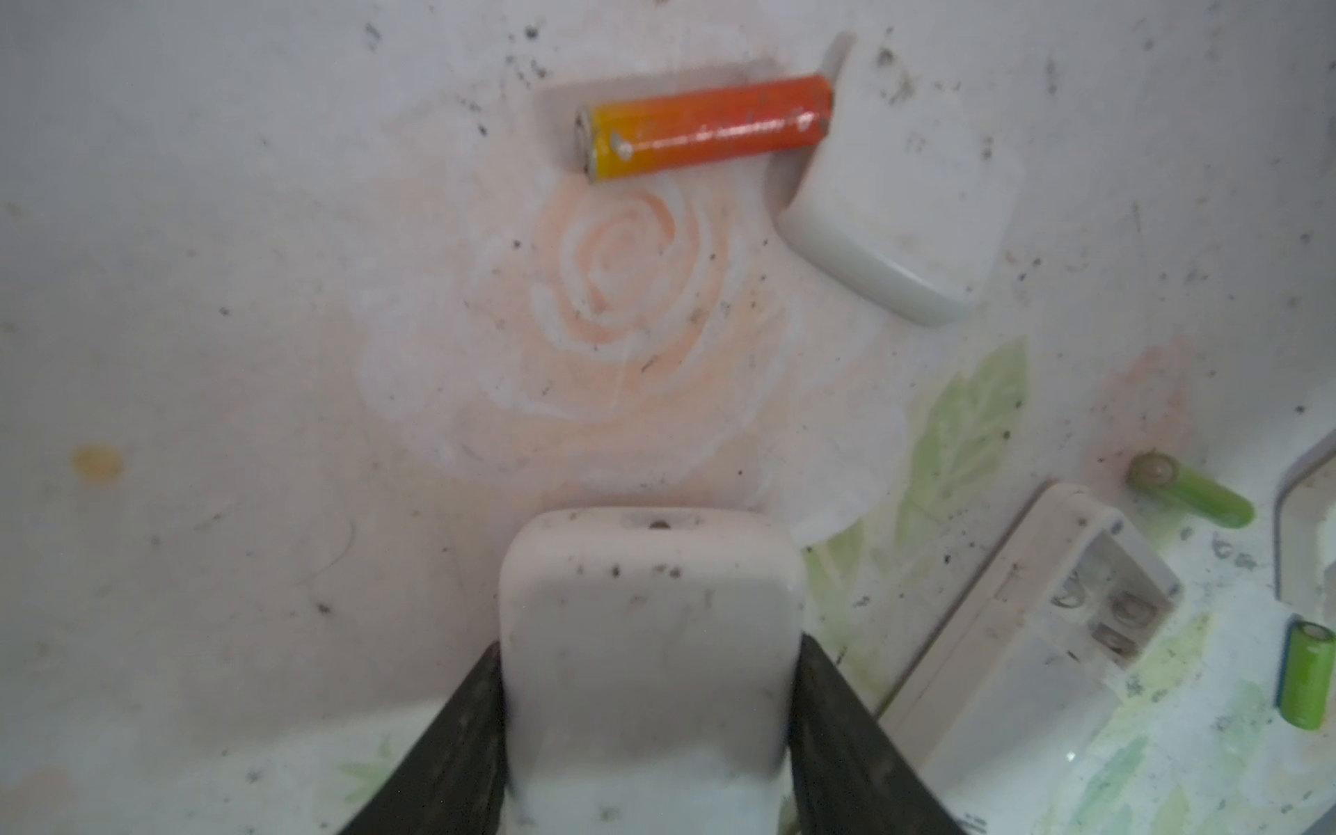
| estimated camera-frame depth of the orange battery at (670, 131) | 7.3 centimeters |
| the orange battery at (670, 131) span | 4.3 centimeters |
